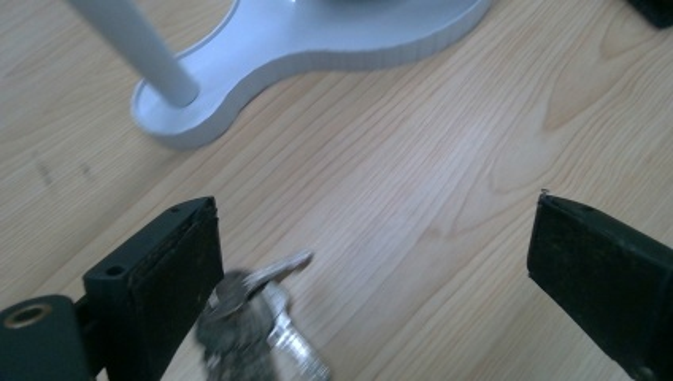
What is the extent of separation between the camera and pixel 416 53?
0.188m

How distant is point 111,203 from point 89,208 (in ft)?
0.042

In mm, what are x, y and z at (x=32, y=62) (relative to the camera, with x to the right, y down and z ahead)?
(-209, -88, 235)

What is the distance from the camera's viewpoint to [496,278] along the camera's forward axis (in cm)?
14.2

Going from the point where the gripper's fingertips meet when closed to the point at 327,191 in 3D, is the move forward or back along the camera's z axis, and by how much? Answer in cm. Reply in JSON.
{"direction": "forward", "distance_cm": 5.6}

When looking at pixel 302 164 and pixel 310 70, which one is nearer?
pixel 302 164

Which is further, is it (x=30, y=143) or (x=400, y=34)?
(x=30, y=143)

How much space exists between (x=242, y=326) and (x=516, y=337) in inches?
4.36

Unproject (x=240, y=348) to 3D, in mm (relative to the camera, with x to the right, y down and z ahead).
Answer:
(-39, 66, 142)

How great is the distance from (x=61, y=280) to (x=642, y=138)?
28.6 centimetres

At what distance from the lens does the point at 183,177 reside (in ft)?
0.600

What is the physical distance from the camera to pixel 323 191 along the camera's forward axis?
0.554 feet

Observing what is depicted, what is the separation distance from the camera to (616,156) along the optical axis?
155 mm

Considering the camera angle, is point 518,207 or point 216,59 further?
point 216,59

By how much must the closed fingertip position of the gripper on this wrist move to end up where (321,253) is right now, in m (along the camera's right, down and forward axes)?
(-0.017, 0.022, 0.044)

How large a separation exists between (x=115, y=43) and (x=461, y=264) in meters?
0.178

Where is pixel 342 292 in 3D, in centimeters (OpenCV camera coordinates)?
(0.3, 4.5, 14.9)

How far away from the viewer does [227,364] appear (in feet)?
0.464

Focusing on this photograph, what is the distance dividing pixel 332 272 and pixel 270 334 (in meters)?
0.036

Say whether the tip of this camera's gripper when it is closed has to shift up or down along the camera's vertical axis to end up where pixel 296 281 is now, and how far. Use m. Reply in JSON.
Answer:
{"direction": "down", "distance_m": 0.034}

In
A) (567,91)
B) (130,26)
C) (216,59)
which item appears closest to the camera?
(130,26)

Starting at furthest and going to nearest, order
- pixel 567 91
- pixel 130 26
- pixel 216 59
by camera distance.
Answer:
1. pixel 216 59
2. pixel 567 91
3. pixel 130 26

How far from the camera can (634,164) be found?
152mm

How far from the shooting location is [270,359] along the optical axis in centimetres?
14.1

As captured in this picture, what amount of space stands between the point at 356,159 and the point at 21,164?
0.198 meters

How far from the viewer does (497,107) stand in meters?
0.173

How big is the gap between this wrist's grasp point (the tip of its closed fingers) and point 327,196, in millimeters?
57
